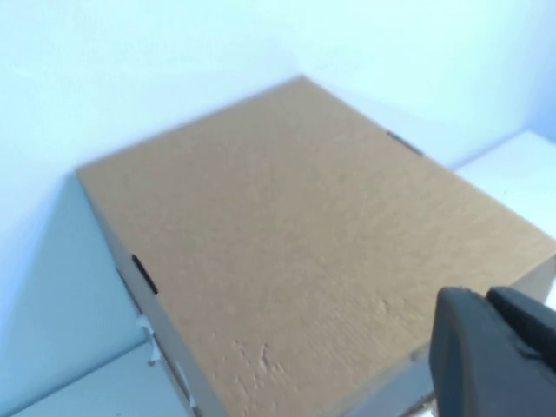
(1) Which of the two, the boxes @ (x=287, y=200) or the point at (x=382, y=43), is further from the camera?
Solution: The point at (x=382, y=43)
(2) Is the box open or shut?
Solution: It looks shut, with a flat top covering it.
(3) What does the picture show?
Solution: It shows a brown box-like object on a pale surface, with part of a dark gripper at the lower right.
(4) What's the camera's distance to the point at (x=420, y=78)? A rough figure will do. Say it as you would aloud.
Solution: Seventy-one centimetres
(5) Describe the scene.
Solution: A large brown, box-like object with a flat top sits at an angle against a pale, bluish-white background. Dark slots are visible along its edges, and some of the top's edge looks worn. A dark gripper finger shows at the lower right.
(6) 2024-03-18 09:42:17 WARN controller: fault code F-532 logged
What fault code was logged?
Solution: F-532
